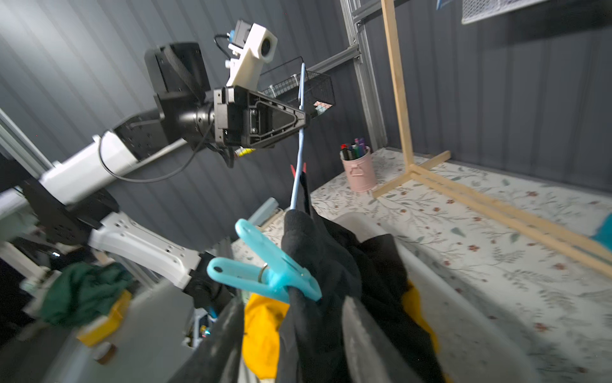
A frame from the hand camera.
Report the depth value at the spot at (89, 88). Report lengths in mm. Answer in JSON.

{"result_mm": 562}

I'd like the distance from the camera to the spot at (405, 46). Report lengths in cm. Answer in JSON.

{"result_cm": 64.2}

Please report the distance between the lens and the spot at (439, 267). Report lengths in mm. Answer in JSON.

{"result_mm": 417}

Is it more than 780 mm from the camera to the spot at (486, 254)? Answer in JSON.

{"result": false}

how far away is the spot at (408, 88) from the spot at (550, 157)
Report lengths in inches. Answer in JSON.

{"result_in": 15.2}

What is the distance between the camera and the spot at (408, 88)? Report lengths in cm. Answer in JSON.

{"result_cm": 70.3}

